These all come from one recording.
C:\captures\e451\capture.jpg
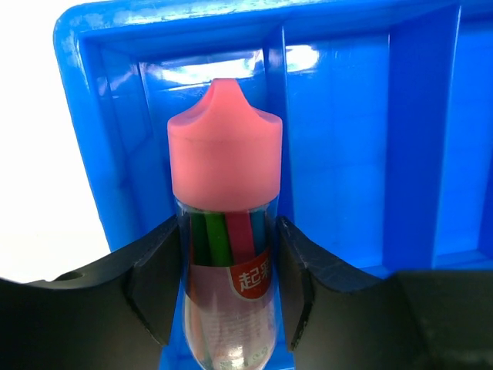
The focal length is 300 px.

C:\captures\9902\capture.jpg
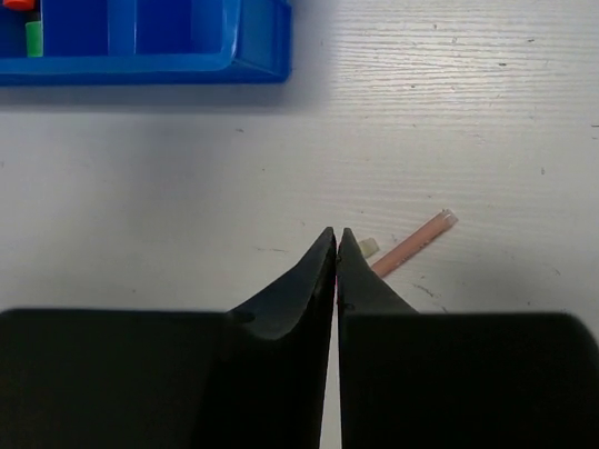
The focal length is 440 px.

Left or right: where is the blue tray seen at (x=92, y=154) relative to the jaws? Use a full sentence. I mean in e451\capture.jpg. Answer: To grasp the blue tray seen at (x=92, y=154), the jaws have to slide left.
